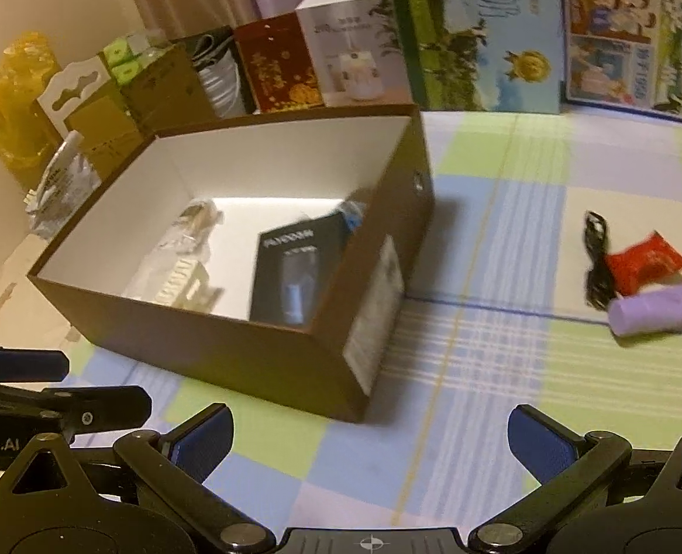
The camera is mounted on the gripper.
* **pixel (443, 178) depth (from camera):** 47.1 cm
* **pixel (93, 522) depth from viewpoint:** 5.2 cm
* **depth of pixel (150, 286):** 47.1 cm
